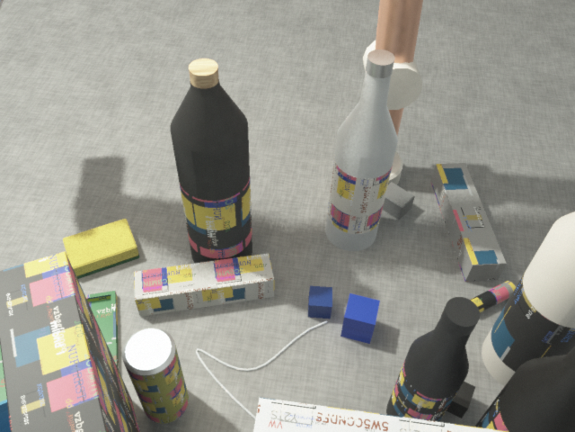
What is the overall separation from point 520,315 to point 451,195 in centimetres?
26.9

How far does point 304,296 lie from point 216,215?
0.174 metres

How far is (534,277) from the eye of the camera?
0.580 m

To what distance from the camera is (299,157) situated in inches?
37.39

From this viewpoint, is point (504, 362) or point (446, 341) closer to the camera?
point (446, 341)

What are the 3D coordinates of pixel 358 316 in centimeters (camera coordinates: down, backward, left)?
(12.3, -69.9, -8.8)

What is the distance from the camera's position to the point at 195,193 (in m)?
0.671

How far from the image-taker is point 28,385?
37.9 centimetres

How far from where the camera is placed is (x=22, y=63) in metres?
1.102

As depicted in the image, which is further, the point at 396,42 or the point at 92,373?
the point at 396,42

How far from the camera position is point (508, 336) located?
2.123 ft

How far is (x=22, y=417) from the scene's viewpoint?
36.5cm

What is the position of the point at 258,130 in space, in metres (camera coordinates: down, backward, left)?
(-0.148, -0.991, 0.051)

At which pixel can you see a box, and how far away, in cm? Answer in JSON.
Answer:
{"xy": [203, 284], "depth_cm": 73.1}

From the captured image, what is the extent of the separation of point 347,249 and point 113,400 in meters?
0.438

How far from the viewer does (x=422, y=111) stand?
3.406 ft

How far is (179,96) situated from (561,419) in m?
0.819

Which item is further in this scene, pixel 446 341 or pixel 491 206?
pixel 491 206
